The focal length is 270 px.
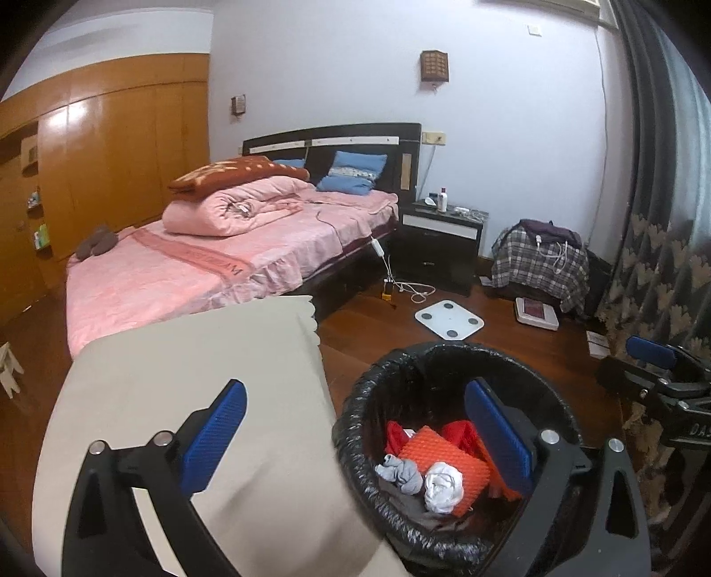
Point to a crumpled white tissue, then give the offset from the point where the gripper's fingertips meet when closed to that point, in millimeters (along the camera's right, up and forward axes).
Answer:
[442, 486], offset (118, -215, 164)

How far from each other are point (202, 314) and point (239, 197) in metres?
0.846

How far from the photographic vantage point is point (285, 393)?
0.367m

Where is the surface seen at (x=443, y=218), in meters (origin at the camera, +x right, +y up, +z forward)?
(0.491, 0.472, 1.417)

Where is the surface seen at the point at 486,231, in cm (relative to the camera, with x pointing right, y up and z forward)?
(88.5, 48.0, 164.6)

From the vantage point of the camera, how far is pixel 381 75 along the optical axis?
146.6 centimetres

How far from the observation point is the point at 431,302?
150.0 cm

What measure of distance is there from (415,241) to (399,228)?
127 mm

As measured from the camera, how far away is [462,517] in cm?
27.7

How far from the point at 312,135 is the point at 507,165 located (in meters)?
1.543

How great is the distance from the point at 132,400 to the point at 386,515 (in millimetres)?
412

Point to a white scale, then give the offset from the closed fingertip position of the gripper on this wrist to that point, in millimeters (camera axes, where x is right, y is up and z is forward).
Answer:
(449, 320), offset (482, -56, 1212)

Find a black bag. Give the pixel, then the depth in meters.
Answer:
(356, 426), 0.280 meters

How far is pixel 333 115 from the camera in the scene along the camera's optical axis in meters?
1.813

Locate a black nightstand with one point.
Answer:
(440, 240)

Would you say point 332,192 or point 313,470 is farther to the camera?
point 332,192

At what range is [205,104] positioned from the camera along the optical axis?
7.853 feet

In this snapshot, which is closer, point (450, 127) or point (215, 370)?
point (215, 370)

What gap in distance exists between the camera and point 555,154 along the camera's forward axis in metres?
1.166

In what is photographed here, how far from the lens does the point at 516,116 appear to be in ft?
3.894

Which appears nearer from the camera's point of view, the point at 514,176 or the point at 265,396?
the point at 265,396

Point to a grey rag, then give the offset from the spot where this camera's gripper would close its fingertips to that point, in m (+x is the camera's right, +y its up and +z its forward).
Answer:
[400, 475], offset (0.063, -0.205, 0.189)
